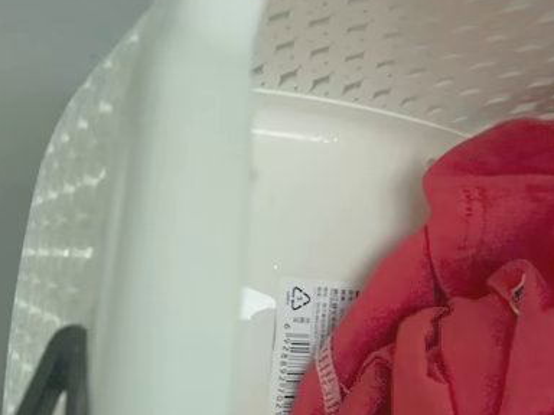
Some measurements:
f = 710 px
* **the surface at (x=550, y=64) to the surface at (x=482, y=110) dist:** 1.1 inches
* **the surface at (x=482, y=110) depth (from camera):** 9.9 inches
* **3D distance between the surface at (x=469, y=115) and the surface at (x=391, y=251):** 2.0 inches
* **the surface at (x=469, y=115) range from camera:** 9.9 inches
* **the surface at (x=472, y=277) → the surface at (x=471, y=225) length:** 0.6 inches
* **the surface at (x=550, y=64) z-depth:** 9.0 inches
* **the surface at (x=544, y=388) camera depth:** 8.0 inches
